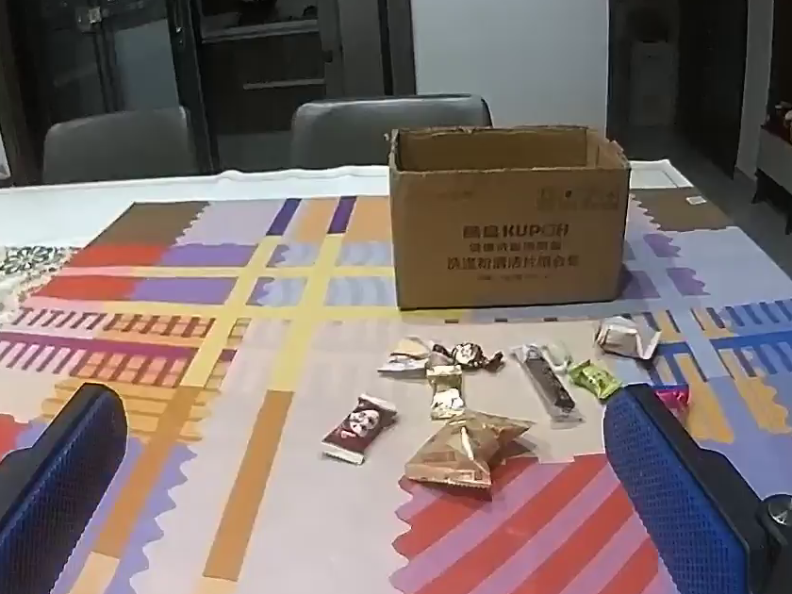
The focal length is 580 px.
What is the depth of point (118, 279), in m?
0.704
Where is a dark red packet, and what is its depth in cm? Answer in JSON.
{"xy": [360, 429], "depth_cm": 41.9}
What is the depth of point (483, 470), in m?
0.356
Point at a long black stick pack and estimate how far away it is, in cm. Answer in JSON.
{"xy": [549, 382], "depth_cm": 44.9}
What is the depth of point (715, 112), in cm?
290.5
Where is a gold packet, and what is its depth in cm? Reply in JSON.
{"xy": [470, 451], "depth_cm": 36.7}
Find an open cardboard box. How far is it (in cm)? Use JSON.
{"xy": [507, 227], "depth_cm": 54.1}
